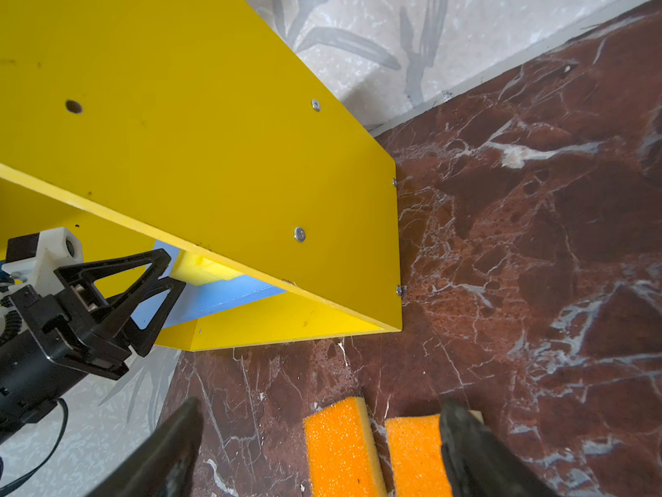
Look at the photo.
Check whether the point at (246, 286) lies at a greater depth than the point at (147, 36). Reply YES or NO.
YES
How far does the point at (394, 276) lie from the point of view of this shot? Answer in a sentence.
The estimated depth of the point at (394, 276) from the camera is 11.3 inches.
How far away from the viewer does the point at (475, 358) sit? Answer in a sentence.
In this image, the depth of the point at (475, 358) is roughly 8.8 inches.
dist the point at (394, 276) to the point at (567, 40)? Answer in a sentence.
The 3D distance between the point at (394, 276) and the point at (567, 40) comes to 9.9 inches.
